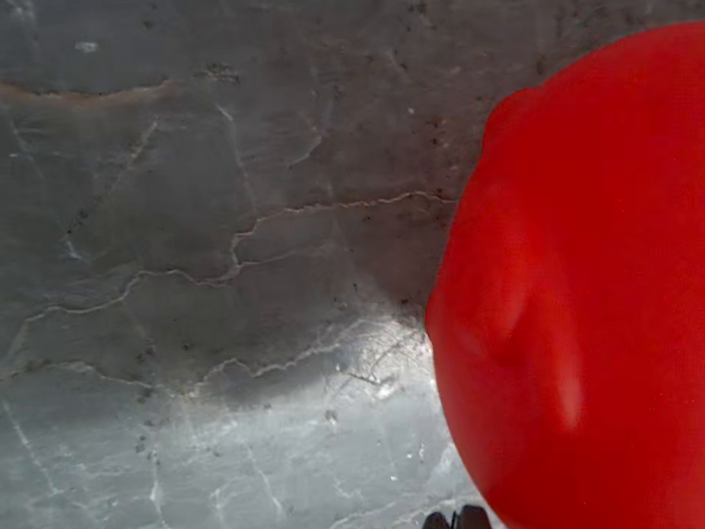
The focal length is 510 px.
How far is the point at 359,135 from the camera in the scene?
0.417ft

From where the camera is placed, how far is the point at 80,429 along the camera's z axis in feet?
0.454

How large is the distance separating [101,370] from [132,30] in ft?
0.239

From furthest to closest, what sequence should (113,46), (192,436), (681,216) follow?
(192,436), (113,46), (681,216)

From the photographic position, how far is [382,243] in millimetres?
134

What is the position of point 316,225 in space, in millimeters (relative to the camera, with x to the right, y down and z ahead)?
(-7, -9, 132)

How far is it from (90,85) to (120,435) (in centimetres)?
7.7

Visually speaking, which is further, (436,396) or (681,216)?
(436,396)

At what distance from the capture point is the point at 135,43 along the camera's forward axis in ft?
0.389

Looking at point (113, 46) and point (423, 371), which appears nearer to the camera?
point (113, 46)

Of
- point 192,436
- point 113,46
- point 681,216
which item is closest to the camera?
point 681,216

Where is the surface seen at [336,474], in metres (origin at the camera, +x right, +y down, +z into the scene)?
(-0.003, 0.056, 0.149)

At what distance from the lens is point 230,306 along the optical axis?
0.442ft

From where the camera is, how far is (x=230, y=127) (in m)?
0.124

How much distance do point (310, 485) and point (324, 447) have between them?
0.45 inches

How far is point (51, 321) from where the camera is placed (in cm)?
13.2

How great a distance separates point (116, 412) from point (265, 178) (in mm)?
65

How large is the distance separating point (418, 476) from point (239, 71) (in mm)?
114

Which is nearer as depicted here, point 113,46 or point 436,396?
point 113,46

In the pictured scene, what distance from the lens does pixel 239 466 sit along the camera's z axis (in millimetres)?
146

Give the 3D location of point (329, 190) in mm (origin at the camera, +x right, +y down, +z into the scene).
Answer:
(-4, -17, 130)

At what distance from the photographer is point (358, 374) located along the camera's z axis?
0.142 metres

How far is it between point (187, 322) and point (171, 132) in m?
0.042
